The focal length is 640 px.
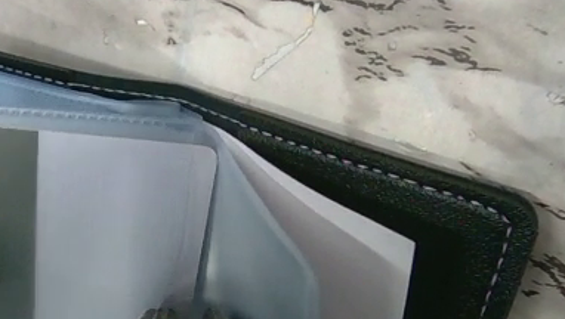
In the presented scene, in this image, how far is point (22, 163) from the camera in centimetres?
14.2

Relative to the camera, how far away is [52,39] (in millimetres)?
164

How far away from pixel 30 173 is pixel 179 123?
3.7 centimetres

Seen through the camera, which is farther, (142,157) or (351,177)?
(142,157)

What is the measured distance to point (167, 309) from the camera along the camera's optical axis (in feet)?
0.48

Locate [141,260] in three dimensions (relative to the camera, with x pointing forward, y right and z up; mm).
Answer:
(146, -33, -23)

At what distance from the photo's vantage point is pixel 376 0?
11.3 centimetres

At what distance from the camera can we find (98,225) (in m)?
0.14

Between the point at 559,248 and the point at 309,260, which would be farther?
the point at 309,260

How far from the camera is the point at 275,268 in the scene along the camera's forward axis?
131 mm

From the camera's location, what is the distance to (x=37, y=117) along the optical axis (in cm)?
14.3

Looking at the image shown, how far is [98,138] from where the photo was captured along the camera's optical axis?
5.51 inches

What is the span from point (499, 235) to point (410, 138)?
2.2cm

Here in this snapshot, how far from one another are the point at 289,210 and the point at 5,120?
69mm

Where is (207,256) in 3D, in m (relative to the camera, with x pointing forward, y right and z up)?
(0.146, -0.017, -0.022)

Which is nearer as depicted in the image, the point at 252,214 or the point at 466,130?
the point at 466,130

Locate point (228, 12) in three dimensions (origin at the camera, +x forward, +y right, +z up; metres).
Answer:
(0.131, -0.011, 0.029)

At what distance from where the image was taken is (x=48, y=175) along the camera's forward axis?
142 millimetres

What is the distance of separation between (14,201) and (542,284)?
11.0 cm

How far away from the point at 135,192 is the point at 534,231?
8.1cm

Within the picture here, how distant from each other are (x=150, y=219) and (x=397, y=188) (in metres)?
0.06
